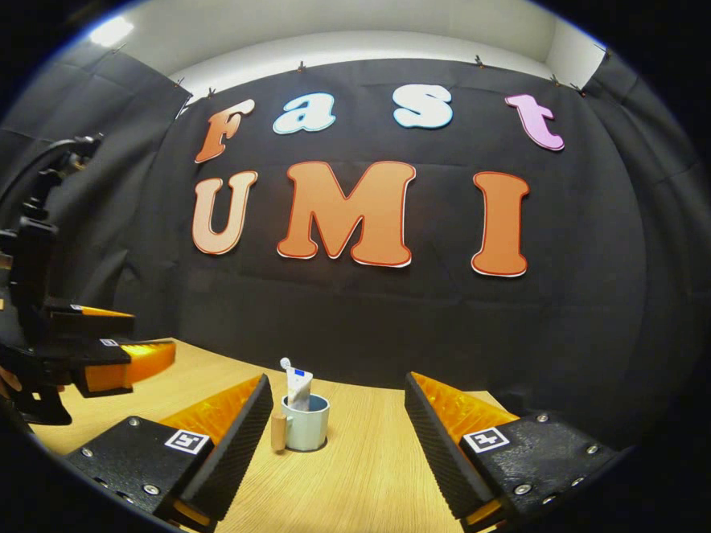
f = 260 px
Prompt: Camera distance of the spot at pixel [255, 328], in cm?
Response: about 70.2 cm

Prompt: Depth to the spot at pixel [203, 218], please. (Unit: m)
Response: about 0.760 m

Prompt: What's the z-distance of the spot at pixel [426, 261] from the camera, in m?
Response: about 0.591 m

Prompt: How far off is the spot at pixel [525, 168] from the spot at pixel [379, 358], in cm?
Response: about 70.1 cm

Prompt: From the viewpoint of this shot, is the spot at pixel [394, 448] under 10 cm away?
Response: no

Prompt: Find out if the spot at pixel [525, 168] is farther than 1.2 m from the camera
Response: no

